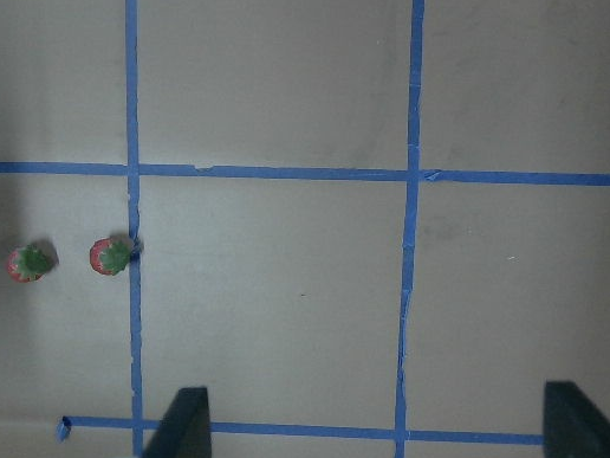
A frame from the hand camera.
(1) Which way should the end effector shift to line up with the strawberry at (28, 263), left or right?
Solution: Left!
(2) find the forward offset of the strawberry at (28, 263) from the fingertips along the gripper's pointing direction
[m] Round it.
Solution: Approximately 0.30 meters.
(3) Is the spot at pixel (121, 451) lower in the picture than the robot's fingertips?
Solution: Yes.
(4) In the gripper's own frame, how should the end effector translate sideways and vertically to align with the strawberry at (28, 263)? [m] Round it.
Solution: Left by 0.27 meters and down by 0.03 meters.
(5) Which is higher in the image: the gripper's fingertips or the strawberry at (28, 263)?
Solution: The strawberry at (28, 263).
